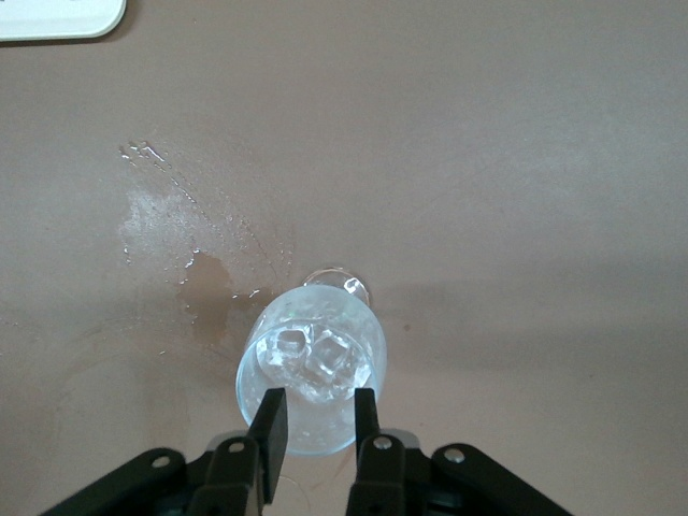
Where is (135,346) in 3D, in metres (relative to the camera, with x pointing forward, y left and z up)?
(0.382, 0.194, -0.080)

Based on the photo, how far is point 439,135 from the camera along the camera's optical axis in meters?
0.359

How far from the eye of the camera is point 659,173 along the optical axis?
356mm

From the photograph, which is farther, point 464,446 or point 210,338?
point 210,338

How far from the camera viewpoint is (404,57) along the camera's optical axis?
0.355 meters

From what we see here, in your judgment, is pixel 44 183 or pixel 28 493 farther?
pixel 28 493

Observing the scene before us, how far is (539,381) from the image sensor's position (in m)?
0.373

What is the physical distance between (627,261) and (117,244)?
0.455m

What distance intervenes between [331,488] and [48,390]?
281mm

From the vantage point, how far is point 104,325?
38.1 centimetres

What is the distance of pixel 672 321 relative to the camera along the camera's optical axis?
365mm

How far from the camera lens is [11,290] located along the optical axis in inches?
15.02

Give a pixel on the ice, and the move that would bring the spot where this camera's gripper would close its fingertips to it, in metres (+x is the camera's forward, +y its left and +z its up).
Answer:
(312,355), offset (0.028, 0.005, 0.016)

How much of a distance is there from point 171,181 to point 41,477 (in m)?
0.312

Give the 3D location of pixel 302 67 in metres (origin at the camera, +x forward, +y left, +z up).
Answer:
(0.358, 0.038, 0.166)

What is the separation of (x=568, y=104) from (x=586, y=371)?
23.6cm

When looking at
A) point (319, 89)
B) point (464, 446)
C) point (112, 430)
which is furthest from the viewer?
point (112, 430)

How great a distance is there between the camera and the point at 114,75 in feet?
1.193
